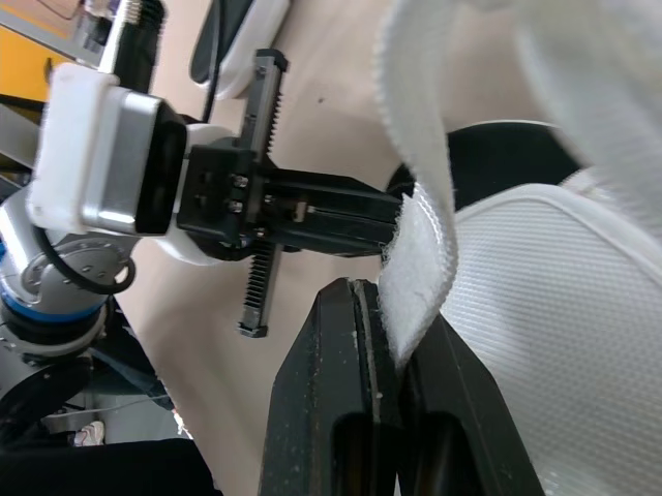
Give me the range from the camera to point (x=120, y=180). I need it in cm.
Somewhere near 11.7 cm.
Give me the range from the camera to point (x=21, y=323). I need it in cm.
Somewhere near 23.7 cm.
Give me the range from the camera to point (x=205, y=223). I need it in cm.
Somewhere near 15.6 cm.
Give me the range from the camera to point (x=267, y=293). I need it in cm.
Somewhere near 18.4 cm.
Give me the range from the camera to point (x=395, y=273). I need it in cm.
Somewhere near 7.1 cm.
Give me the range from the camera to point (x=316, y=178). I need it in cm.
Somewhere near 16.0 cm.
